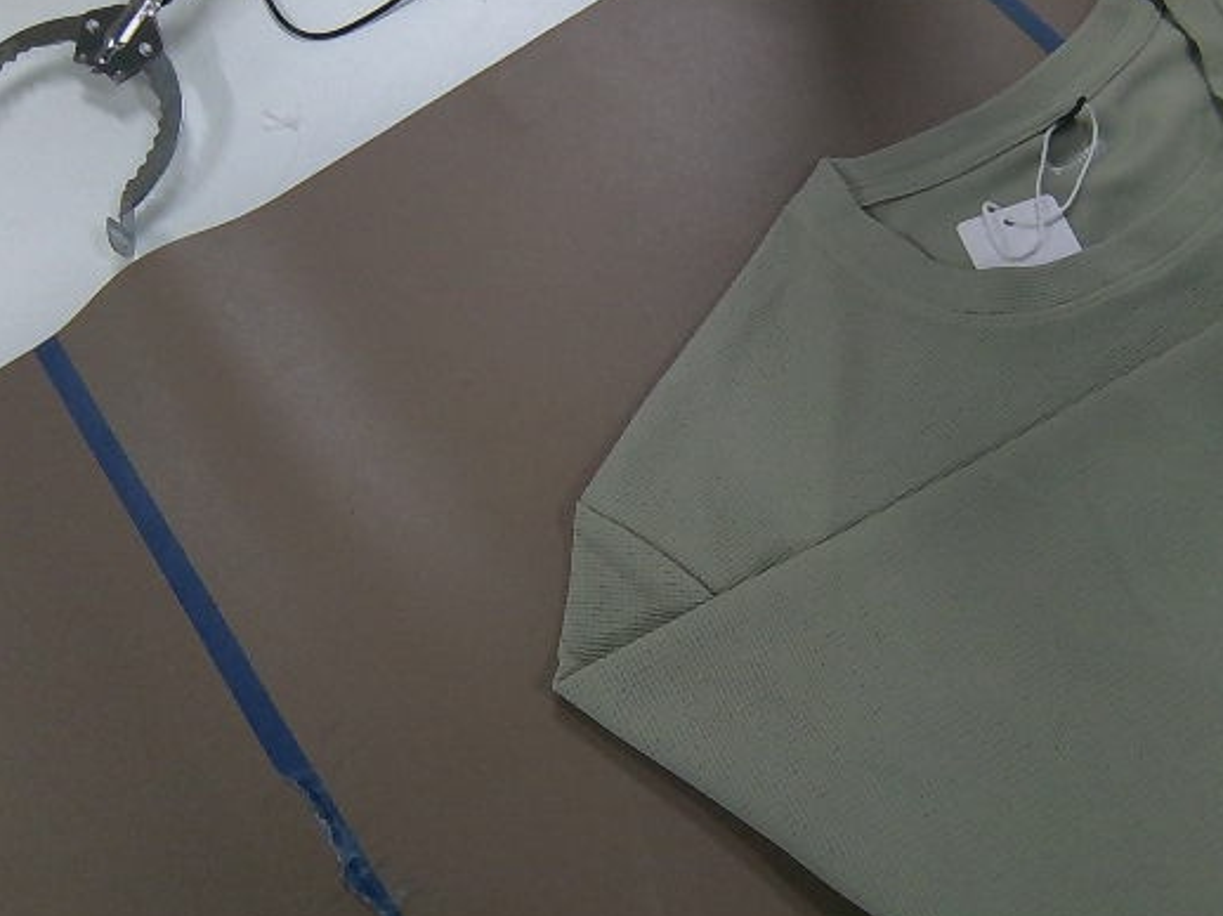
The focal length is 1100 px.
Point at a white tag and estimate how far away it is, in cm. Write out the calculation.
Pixel: (1002, 237)
Edge pixels: (965, 245), (1069, 224)
Span in the image = √((1069 − 965)² + (245 − 224)²) = 106 px
True span ≈ 4.1 cm
Distance = focal length × true span / span in the image = 1100 × 4.1 / 106 = 42.5 cm
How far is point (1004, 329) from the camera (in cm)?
40.8
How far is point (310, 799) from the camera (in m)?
0.359
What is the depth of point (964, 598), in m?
0.371
